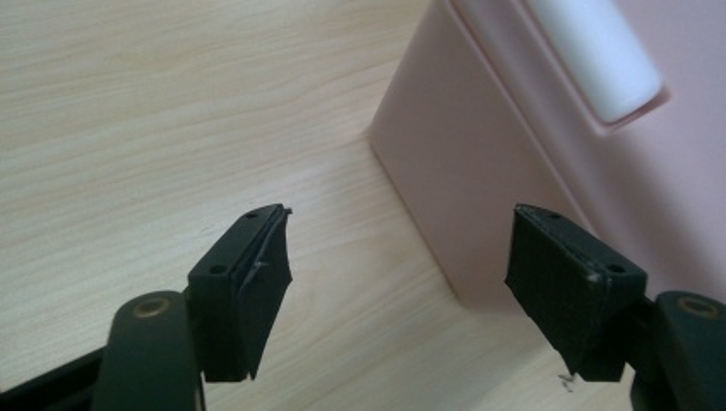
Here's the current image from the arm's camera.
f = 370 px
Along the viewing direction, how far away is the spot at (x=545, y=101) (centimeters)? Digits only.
11.6

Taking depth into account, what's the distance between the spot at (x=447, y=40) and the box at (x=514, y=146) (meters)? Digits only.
0.048

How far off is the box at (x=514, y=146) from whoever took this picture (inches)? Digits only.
5.4

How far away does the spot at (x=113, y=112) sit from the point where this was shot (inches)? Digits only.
8.4

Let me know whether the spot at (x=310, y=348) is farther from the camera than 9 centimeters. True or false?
true

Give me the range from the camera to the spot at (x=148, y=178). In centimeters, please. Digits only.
20.8

